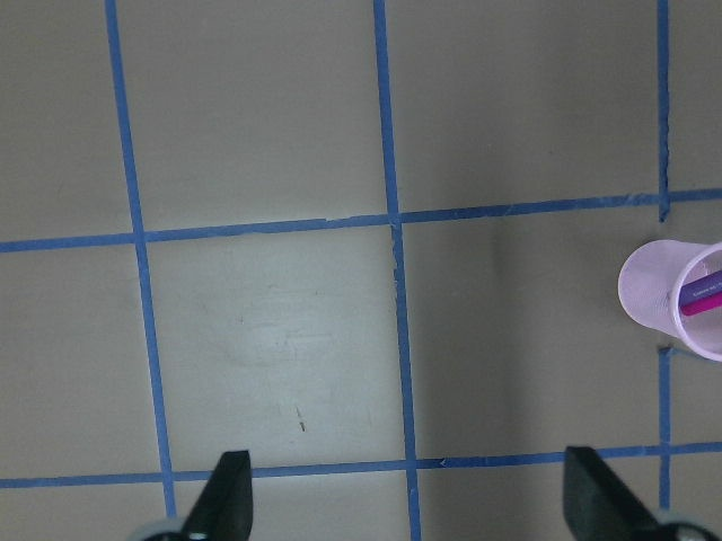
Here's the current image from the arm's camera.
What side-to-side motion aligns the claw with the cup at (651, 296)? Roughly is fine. right: 0.22 meters
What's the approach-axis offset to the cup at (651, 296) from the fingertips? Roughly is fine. 0.26 meters
